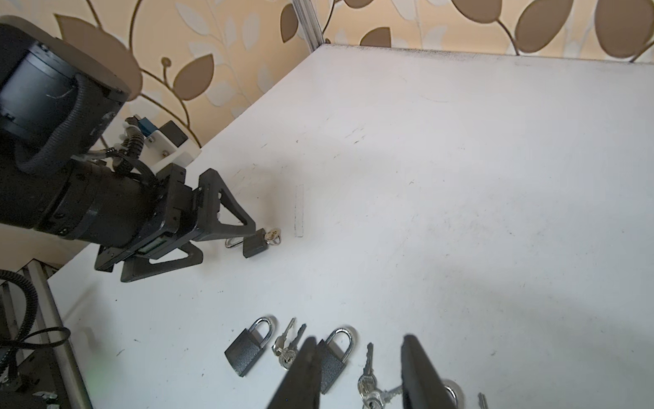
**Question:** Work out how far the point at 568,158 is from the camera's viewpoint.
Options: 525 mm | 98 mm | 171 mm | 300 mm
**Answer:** 300 mm

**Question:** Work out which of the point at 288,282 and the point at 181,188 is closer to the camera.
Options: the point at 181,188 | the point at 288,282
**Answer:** the point at 181,188

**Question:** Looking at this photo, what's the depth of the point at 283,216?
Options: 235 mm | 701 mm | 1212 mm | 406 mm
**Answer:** 406 mm

